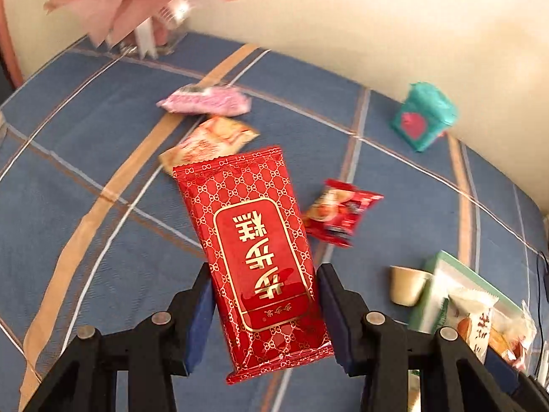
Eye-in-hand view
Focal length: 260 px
farther target (the red candy bag at (332,219), the long red snack pack at (239,200)): The red candy bag.
the long red snack pack at (239,200) width, estimated: 4cm.
point-to-point distance the long red snack pack at (239,200)–the pink packet at (190,100): 20cm.
